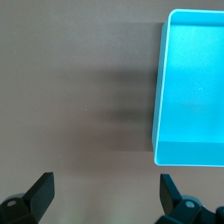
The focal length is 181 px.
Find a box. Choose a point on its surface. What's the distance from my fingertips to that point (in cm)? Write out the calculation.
Where the fingertips would meet: pixel (108, 178), depth ≈ 16.4 cm
Box: pixel (161, 93), depth ≈ 36.1 cm
Ahead = object depth − fingertip depth = 36.1 − 16.4 = 19.7 cm
Right of the fingertips ≈ 9.3 cm
Down from the fingertips ≈ -9.8 cm
Straight-line distance = √(ahead² + right² + down²) = √(19.7² + 9.3² + (-9.8)²) = 23.9 cm
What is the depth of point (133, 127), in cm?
49.7
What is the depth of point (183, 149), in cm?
47.2
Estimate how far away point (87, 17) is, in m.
0.409
